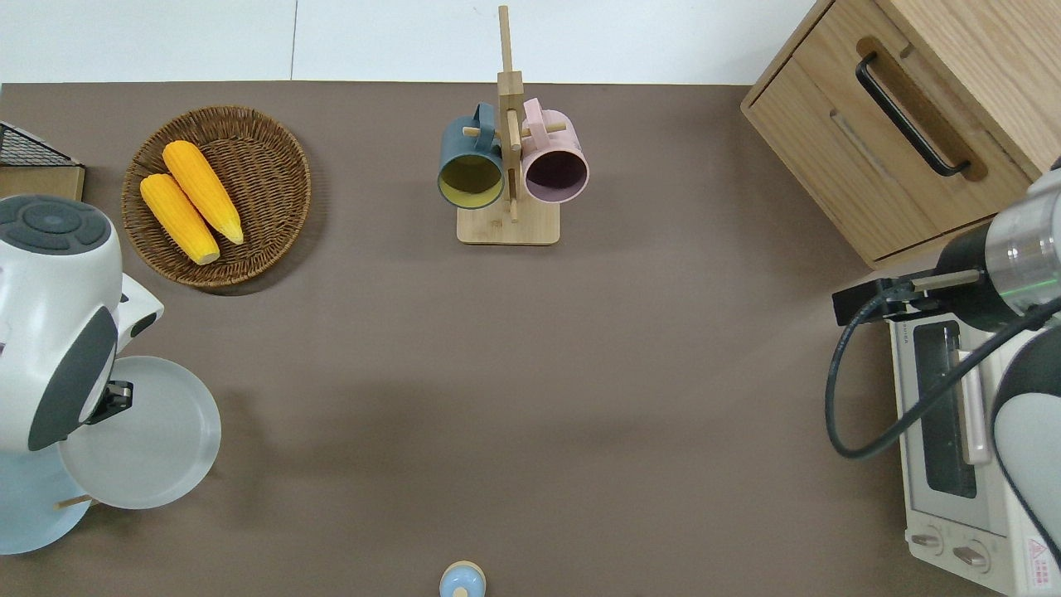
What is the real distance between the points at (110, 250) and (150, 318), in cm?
15.1
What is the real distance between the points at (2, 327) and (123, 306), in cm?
17.3
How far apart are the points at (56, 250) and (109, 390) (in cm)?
25.6
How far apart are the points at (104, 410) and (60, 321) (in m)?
0.268
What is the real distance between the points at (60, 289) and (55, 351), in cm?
4.3
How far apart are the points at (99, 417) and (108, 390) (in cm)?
5.3
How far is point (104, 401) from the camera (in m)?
0.604
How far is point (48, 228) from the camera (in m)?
0.397
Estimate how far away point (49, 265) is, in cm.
38.9
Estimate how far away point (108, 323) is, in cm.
43.1
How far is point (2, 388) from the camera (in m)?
0.364
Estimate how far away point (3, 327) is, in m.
0.372
